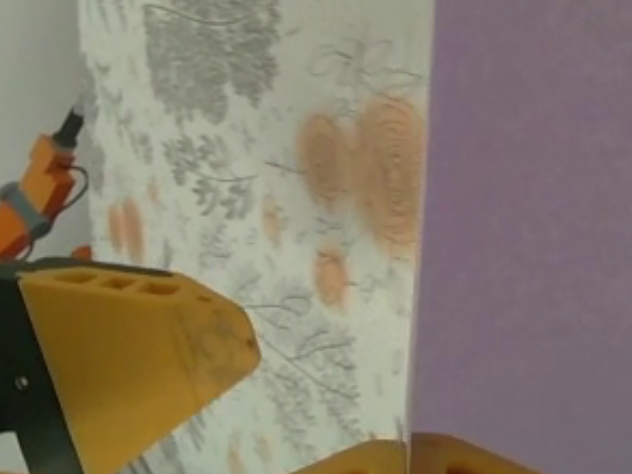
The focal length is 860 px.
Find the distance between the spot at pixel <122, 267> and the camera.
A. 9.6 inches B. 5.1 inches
A

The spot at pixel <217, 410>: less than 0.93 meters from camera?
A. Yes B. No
A

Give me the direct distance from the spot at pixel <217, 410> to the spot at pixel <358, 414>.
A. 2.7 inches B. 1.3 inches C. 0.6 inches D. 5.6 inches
D

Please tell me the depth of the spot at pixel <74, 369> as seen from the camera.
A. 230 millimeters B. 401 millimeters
A

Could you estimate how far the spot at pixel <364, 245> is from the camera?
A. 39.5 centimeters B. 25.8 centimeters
B

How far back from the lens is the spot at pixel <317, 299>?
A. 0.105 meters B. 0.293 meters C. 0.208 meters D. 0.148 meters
B

